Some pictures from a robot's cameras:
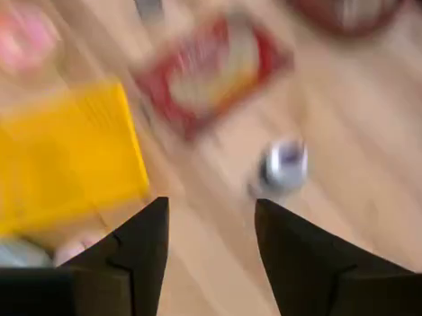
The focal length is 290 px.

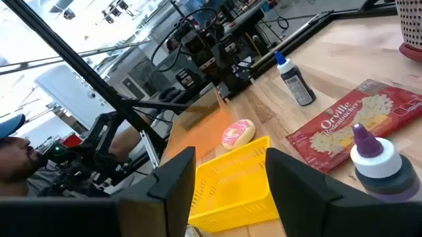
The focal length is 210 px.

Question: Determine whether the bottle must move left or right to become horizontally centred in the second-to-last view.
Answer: right

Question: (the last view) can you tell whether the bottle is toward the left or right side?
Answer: right

